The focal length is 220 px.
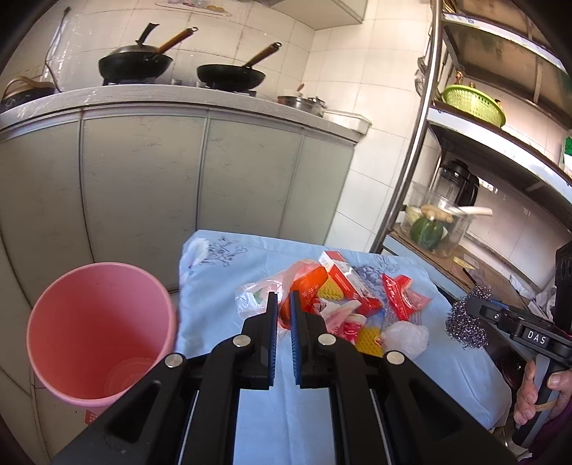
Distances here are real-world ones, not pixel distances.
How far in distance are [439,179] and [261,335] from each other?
88.3 centimetres

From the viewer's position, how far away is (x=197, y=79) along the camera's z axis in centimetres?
86.2

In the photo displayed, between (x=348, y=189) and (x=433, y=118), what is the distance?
721 millimetres

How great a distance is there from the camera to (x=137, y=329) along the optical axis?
0.306 m

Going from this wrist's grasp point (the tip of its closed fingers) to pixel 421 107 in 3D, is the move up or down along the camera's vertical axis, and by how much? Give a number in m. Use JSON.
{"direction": "up", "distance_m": 0.398}

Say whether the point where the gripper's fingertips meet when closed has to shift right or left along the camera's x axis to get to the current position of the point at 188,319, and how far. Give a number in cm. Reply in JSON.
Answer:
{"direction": "left", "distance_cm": 11.1}

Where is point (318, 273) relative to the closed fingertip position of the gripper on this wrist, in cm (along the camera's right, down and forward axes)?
(2.4, -1.4, 2.0)

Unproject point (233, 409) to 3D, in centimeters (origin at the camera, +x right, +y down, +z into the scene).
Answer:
(-1.5, 4.8, 4.9)

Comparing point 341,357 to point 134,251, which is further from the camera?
point 134,251

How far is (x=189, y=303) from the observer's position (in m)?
0.251

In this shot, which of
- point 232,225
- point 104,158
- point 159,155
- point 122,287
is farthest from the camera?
point 232,225

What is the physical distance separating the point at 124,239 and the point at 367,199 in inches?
42.10

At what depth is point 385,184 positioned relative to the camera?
37.57 inches

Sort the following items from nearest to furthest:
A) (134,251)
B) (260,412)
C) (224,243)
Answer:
1. (260,412)
2. (224,243)
3. (134,251)

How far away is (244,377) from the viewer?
65 millimetres

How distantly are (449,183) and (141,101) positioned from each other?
1001 mm

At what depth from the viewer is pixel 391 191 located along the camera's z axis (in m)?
0.936

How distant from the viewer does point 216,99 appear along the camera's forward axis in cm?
53.1

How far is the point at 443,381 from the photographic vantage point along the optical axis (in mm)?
210

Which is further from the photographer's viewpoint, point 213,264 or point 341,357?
point 213,264

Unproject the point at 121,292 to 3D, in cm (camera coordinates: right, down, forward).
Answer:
(-25.9, 7.8, 27.4)

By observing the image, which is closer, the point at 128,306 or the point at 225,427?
the point at 225,427

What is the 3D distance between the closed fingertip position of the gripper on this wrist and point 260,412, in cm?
13.1

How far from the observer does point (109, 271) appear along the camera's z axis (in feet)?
0.842

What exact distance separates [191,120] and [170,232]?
375 millimetres

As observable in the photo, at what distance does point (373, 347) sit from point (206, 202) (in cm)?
66.3

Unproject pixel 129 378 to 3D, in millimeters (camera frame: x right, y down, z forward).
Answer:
(-297, 260, 285)
